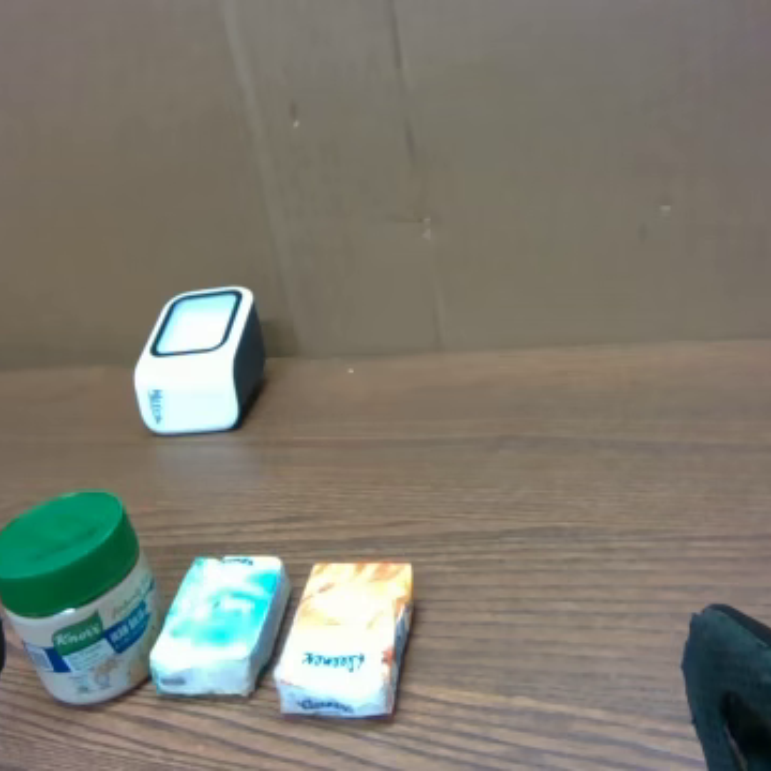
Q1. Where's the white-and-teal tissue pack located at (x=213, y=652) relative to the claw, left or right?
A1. Left.

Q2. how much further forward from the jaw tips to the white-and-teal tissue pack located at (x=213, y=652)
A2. 17.0 cm.

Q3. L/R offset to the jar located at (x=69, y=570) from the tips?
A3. Left by 12.8 cm.

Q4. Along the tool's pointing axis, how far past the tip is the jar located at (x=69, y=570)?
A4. 17.1 cm.

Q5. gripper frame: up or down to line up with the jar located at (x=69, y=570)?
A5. Down.

